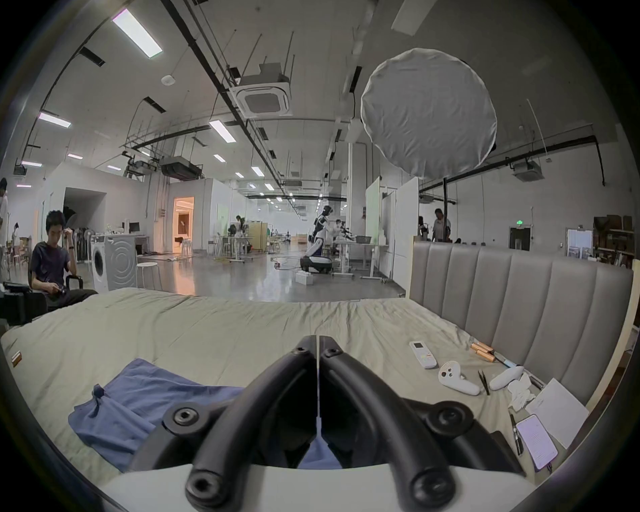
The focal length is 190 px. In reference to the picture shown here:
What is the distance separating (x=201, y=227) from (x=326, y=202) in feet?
15.750

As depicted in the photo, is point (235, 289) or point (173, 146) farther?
point (173, 146)

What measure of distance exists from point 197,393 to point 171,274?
4.344 meters

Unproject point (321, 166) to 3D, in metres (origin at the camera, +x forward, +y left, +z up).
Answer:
(7.370, -0.043, 3.714)

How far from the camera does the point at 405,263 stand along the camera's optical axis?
2849 mm

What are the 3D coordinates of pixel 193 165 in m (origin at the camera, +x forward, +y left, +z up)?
(5.716, 4.802, 3.471)

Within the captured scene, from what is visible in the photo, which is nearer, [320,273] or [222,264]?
[320,273]

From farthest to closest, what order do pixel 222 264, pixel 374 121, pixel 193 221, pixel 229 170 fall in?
1. pixel 229 170
2. pixel 193 221
3. pixel 222 264
4. pixel 374 121

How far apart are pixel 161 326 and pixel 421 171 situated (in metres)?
1.605

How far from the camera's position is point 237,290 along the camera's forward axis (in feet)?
9.218

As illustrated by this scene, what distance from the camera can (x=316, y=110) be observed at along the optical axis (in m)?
4.945

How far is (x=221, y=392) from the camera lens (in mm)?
323

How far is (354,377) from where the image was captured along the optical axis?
0.067 metres

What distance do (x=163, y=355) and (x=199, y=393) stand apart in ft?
0.706

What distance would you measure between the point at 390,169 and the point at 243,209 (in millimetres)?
5875

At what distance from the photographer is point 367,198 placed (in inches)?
178.27

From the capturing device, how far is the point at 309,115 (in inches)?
204.96

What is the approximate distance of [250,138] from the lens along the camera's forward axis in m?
4.501

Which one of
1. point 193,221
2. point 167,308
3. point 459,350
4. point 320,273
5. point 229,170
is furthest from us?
point 229,170

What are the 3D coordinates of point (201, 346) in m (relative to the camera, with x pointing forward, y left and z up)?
(0.498, 0.383, -0.292)

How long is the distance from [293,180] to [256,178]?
1552mm

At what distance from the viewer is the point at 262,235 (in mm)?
6866
